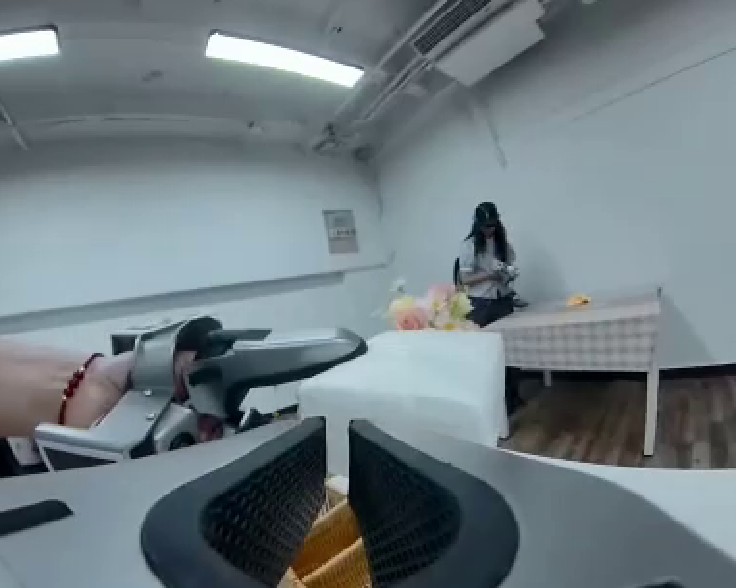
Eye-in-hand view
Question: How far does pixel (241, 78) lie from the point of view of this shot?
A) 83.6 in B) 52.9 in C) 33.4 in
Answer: A)

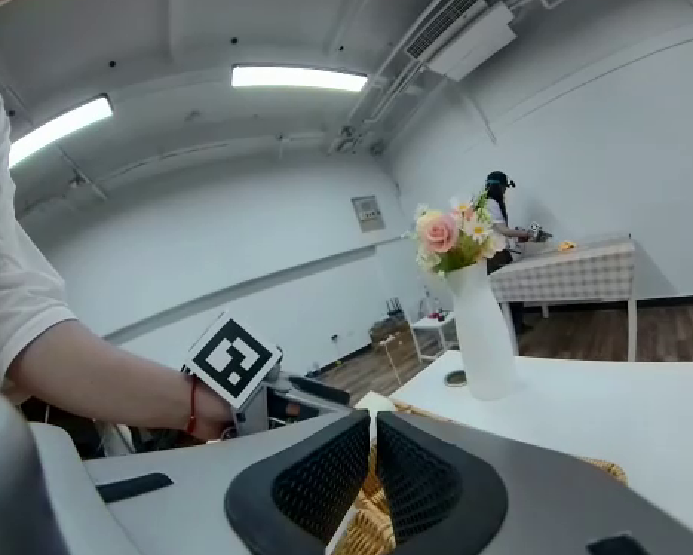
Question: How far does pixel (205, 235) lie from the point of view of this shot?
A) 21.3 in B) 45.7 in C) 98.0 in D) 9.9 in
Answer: C)

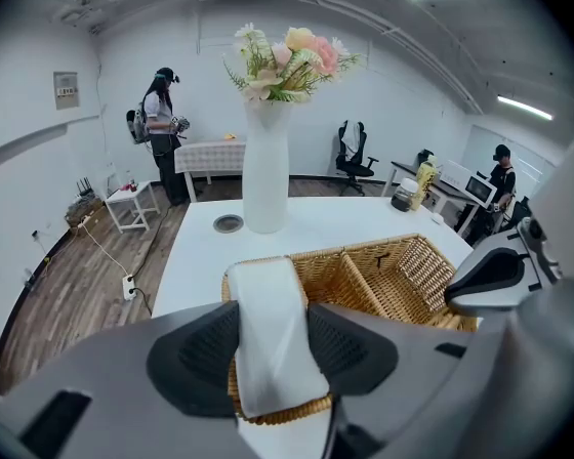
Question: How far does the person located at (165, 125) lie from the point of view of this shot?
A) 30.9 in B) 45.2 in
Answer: B)

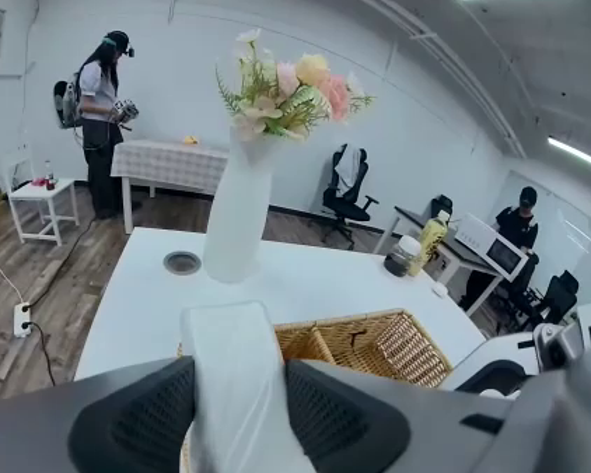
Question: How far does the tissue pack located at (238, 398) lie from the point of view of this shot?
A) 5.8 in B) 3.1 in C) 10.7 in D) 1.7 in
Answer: B)

